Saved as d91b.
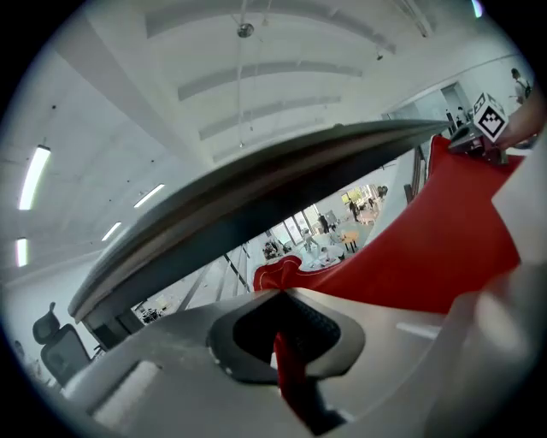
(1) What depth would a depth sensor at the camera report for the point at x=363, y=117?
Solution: 11.9 ft.
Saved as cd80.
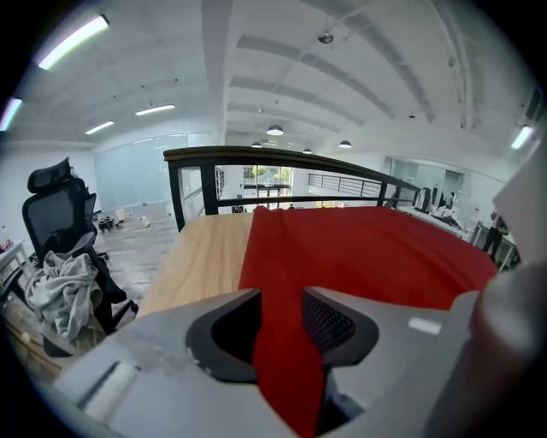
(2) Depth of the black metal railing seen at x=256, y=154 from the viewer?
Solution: 1.7 ft.
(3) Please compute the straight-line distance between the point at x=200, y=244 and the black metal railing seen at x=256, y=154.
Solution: 1.4 ft.
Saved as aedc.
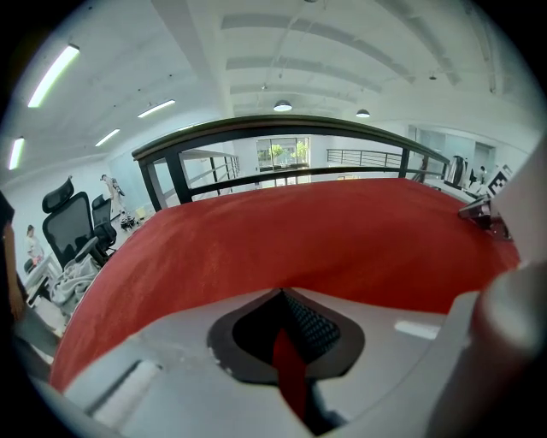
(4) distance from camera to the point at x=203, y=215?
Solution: 1.0 ft.
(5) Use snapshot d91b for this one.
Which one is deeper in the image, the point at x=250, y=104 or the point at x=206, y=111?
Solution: The point at x=250, y=104.
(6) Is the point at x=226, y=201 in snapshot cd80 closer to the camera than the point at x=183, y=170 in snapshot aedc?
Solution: No.
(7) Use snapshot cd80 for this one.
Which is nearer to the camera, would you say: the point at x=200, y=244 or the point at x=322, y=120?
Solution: The point at x=200, y=244.
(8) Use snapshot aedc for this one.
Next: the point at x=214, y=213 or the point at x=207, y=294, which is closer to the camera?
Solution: The point at x=207, y=294.
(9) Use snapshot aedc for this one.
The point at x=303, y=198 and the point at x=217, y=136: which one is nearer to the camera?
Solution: The point at x=303, y=198.
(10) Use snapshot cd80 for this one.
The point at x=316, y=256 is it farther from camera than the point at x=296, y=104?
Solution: No.
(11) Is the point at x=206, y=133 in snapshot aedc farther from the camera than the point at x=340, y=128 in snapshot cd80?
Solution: No.
